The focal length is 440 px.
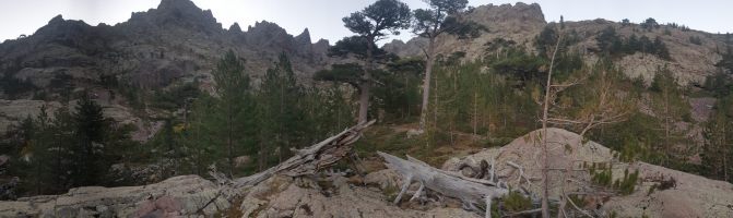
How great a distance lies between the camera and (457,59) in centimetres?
6781

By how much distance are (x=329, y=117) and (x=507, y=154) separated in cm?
1495

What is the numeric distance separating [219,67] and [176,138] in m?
9.34

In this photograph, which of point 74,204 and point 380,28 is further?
point 380,28

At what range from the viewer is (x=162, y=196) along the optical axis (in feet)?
42.6

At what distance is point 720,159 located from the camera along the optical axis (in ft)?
73.5

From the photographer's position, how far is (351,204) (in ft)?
40.7

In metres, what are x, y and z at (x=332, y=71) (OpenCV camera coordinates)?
(-2.66, -2.96, 34.81)

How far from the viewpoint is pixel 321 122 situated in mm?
29641

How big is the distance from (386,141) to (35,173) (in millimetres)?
23013

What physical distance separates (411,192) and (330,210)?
11.3 feet

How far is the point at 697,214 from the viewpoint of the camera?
12938 millimetres

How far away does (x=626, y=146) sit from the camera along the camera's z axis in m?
10.8

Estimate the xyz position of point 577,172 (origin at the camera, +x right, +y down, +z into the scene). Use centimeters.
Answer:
(689, 209, 1448)

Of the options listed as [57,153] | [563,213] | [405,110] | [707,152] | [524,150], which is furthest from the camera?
[405,110]

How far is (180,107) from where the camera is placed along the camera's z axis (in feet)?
246

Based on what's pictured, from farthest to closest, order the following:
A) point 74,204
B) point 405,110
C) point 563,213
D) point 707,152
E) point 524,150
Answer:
1. point 405,110
2. point 707,152
3. point 524,150
4. point 74,204
5. point 563,213

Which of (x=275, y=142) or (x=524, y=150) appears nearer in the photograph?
(x=524, y=150)

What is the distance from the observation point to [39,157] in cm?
2839

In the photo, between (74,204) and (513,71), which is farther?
(513,71)

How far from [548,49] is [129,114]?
202ft

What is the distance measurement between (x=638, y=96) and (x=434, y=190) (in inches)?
1032

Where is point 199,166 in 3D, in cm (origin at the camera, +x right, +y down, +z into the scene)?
(-1029, 353, 2727)
